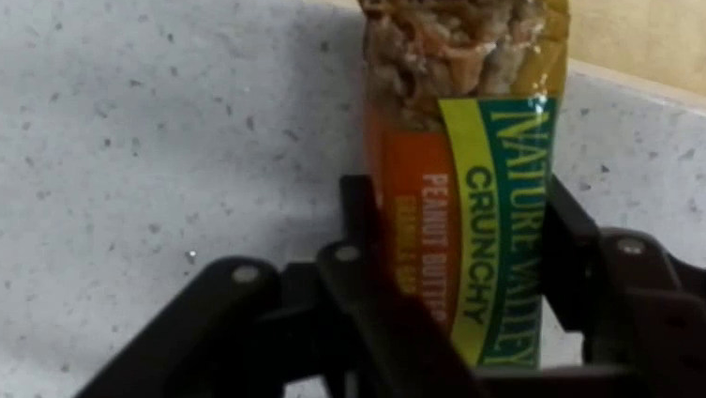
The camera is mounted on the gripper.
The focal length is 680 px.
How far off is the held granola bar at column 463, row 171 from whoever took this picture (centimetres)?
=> About 14.0 cm
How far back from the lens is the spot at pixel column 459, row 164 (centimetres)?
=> About 13.9 cm
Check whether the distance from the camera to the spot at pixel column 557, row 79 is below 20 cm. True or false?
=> True
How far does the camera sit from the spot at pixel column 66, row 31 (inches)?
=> About 6.3 in
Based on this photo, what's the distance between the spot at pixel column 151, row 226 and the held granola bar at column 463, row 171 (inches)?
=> About 3.4 in
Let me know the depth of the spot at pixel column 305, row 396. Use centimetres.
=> About 19.6 cm
